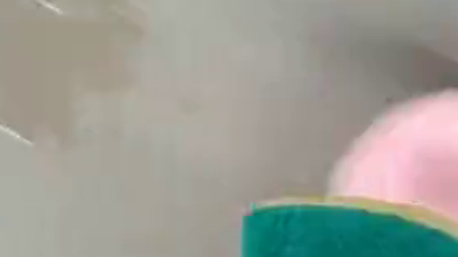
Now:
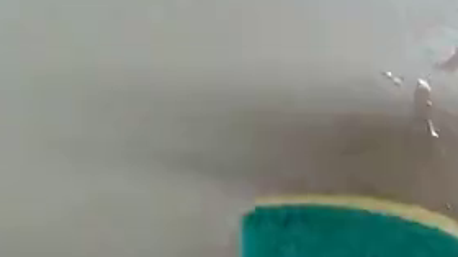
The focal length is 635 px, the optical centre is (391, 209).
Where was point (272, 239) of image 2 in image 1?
moved
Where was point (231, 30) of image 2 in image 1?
out of view
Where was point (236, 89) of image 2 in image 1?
out of view
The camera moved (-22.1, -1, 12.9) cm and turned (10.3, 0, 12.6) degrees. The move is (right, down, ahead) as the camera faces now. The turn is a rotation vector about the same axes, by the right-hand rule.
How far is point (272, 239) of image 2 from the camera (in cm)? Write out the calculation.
Same point in image 1: it moved, so can't triangulate
Depth: about 13.5 cm
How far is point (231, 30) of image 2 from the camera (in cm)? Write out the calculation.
Same point in image 1: out of view, so can't triangulate
Depth: about 21.1 cm
